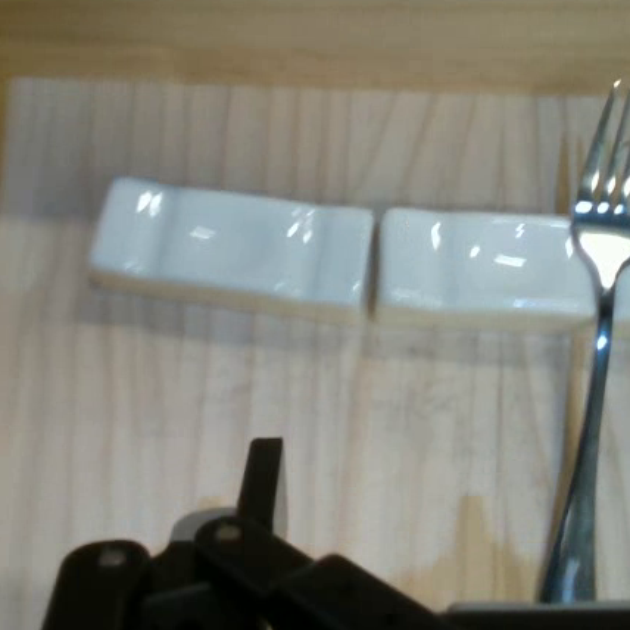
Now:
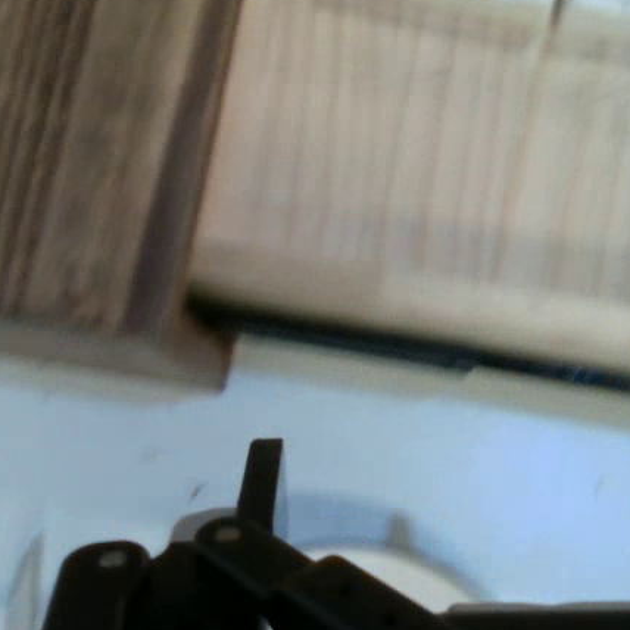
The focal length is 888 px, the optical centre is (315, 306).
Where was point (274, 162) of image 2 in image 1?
[35, 536]
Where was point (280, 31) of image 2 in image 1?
[33, 356]
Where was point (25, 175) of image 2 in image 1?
out of view
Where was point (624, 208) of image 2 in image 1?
[482, 552]
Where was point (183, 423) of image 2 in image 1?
out of view
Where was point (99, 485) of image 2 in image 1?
out of view
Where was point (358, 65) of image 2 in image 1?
[135, 392]
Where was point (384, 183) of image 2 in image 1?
hidden
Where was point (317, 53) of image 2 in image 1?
[82, 381]
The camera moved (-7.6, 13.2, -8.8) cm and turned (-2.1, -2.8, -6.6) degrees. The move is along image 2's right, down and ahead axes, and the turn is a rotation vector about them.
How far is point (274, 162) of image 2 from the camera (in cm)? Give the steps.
Same point in image 1: (35, 536)
Lens distortion: small
Corrected for the turn = (35, 536) rotated by (2.1, 2.8, 6.6) degrees = (62, 468)
Shift in y = 468 - 162 = 306 px
Pixels from centre = 468 - 306 = 162 px
Depth = (focal length * move down - pixels from centre * move ahead) / shift = (888 * 13.2 - 162 * (-8.8)) / 306 = (11721.6 - (-1425.6)) / 306 = 13147.2 / 306 = 43.0 cm
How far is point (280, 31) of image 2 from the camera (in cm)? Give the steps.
Same point in image 1: (33, 356)
Lens distortion: small
Corrected for the turn = (33, 356) rotated by (2.1, 2.8, 6.6) degrees = (78, 293)
Shift in y = 293 - 31 = 262 px
Pixels from centre = 293 - 306 = -13 px
Depth = (focal length * move down - pixels from centre * move ahead) / shift = (888 * 13.2 - (-13) * (-8.8)) / 262 = (11721.6 - 114.4) / 262 = 11607.2 / 262 = 44.3 cm
